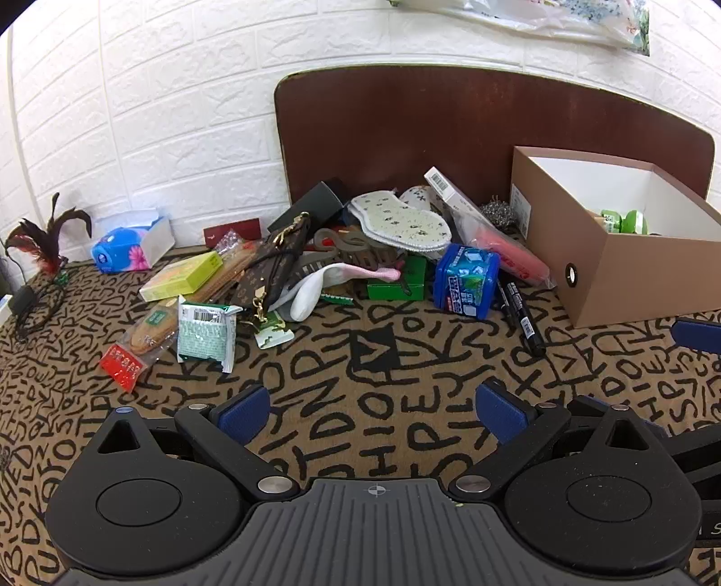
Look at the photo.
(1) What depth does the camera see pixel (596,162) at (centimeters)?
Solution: That's 43 cm.
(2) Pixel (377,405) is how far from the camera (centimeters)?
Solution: It's roughly 26 cm from the lens.
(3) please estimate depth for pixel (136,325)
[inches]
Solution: Roughly 14 in from the viewpoint.
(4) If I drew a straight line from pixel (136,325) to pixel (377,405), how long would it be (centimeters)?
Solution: Somewhere around 32 cm.
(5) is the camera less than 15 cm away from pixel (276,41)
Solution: no
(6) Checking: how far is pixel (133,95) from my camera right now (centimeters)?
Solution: It's roughly 37 cm from the lens.
